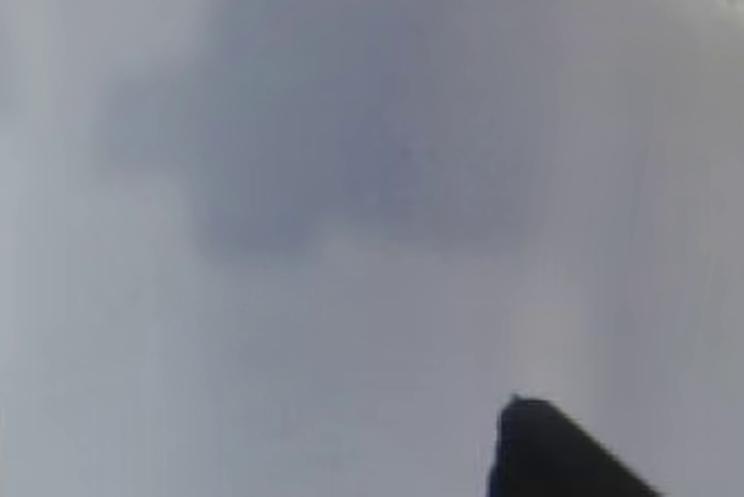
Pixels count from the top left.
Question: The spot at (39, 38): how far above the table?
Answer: Measured up from the table, the spot at (39, 38) is at 0 cm.

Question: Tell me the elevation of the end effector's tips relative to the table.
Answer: To bring its tips level with the table, the hand must descend 12 cm.

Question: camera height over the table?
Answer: The camera is 24 cm above the table.

